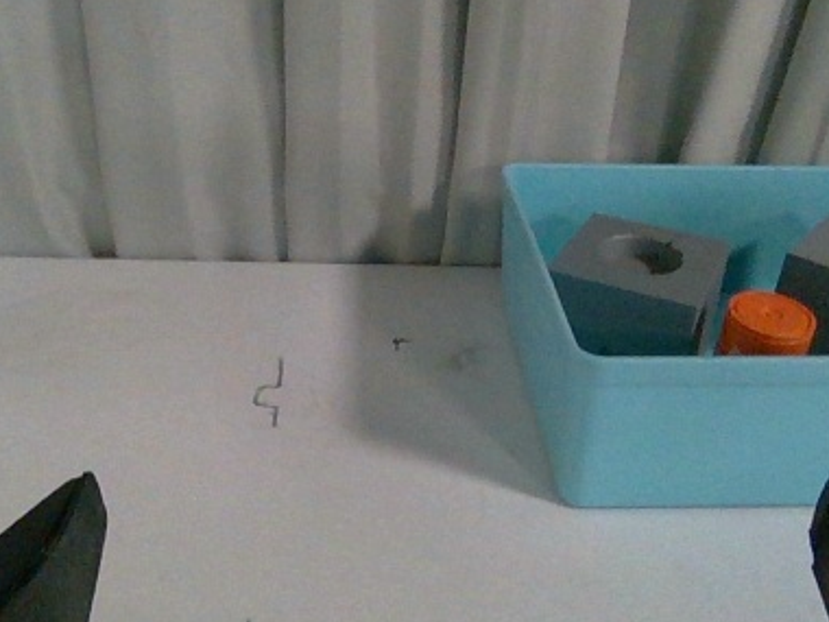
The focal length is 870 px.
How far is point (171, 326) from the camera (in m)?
0.601
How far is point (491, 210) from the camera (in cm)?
64.5
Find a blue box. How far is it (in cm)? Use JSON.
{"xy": [635, 437], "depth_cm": 42.6}
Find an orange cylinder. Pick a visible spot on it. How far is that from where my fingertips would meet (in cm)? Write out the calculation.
Where the fingertips would meet: at (438, 486), depth ≈ 10.2 cm
Orange cylinder: at (766, 324), depth ≈ 46.8 cm
Ahead = object depth - fingertip depth = 46.8 - 10.2 = 36.6 cm
Right of the fingertips ≈ 21.0 cm
Down from the fingertips ≈ -1.0 cm
Straight-line distance = √(ahead² + right² + down²) = √(36.6² + 21.0² + (-1.0)²) = 42.2 cm
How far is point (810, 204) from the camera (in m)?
0.615
